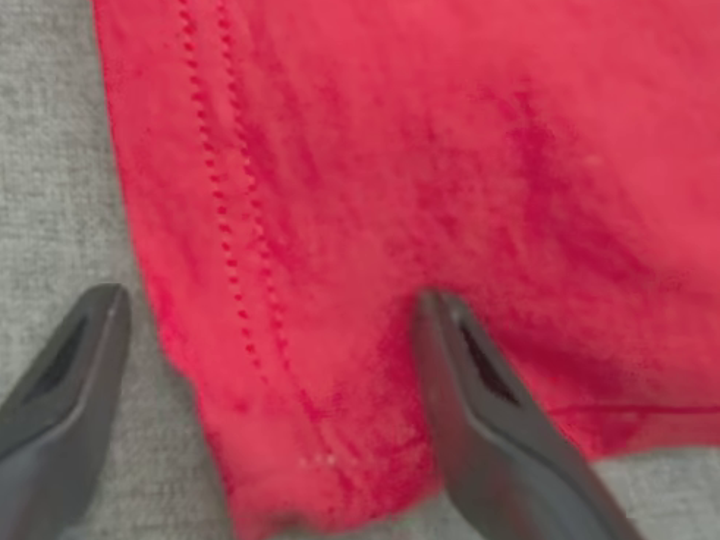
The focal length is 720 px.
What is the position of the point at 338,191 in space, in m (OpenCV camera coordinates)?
(-0.003, -0.011, 0.099)

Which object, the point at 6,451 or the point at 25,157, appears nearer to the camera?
the point at 6,451

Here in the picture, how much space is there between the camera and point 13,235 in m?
0.091

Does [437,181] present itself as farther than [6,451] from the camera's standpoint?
Yes

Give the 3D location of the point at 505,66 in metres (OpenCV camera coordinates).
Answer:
(0.020, -0.028, 0.102)

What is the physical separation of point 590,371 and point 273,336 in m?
0.044

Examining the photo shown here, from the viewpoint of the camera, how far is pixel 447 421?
0.291 ft

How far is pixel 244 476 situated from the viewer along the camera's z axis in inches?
3.39

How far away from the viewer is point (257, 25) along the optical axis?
0.100 metres

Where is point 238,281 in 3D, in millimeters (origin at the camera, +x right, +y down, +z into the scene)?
(-16, 1, 94)

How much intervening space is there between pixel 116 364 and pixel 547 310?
0.058 meters

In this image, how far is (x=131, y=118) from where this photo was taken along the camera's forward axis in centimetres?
9.5

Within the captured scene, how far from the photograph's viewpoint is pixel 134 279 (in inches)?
3.74

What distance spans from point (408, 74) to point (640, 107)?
0.033 metres

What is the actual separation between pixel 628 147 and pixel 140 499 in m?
0.080

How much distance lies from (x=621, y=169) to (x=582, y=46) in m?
0.019

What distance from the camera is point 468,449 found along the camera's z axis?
8.5cm

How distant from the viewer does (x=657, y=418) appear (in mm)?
106

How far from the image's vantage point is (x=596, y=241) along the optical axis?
10.2 cm

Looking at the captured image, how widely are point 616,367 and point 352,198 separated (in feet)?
0.138

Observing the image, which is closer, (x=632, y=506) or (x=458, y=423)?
(x=458, y=423)
